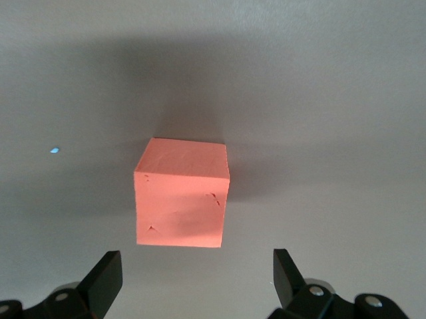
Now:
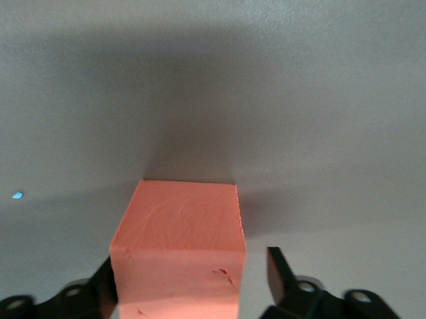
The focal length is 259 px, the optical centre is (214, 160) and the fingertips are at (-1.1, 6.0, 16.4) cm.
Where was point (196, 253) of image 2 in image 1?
[195, 179]
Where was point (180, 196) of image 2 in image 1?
[183, 148]
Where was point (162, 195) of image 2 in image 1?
[169, 147]
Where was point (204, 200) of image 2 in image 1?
[200, 152]
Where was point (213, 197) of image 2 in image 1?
[207, 150]
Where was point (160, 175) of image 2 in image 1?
[166, 135]
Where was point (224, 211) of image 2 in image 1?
[215, 158]
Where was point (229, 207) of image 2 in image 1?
[219, 156]
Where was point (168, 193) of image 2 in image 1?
[174, 146]
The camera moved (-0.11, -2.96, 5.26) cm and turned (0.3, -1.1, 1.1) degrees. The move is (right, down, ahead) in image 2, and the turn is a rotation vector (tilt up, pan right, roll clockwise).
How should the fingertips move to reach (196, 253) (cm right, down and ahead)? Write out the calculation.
Match in image 1: (195, 179)
Lens distortion: small
Corrected for the turn = (195, 179) rotated by (-0.3, 1.1, -1.1) degrees = (200, 181)
Parallax in y = 181 - 253 = -72 px
Pixels from centre = 181 - 160 = 21 px
Depth = (focal length * move down - pixels from centre * move ahead) / parallax = (259 * (-2.96) - 21 * 5.26) / (-72) = (-766.64 - 110.46) / (-72) = -877.1 / (-72) = 12.2 cm
Right of the camera = (x - centre x) * depth / focal length = (196 - 214) * 12.2 / 259 = -0.8 cm
Down from the camera = (y - centre y) * depth / focal length = (253 - 160) * 12.2 / 259 = 4.4 cm
From the fingertips = (right, down, depth) - fingertips = (-0.8, 4.4, 12.2) - (-1.1, 6.0, 16.4) = (0.3, -1.6, -4.2) cm
Between the fingers? no
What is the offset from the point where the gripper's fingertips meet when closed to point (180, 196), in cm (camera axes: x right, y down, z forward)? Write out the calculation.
Match in image 1: (183, 148)
Lens distortion: small
Corrected for the turn = (183, 148) rotated by (-0.3, 1.1, -1.1) degrees = (188, 150)
Parallax in y = 150 - 196 = -46 px
Pixels from centre = 150 - 160 = -10 px
Depth = (focal length * move down - pixels from centre * move ahead) / parallax = (259 * (-2.96) - (-10) * 5.26) / (-46) = (-766.64 - (-52.6)) / (-46) = -714.04 / (-46) = 15.5 cm
Right of the camera = (x - centre x) * depth / focal length = (180 - 214) * 15.5 / 259 = -2.0 cm
Down from the camera = (y - centre y) * depth / focal length = (196 - 160) * 15.5 / 259 = 2.2 cm
From the fingertips = (right, down, depth) - fingertips = (-2.0, 2.2, 15.5) - (-1.1, 6.0, 16.4) = (-0.9, -3.8, -0.9) cm
Between the fingers? no
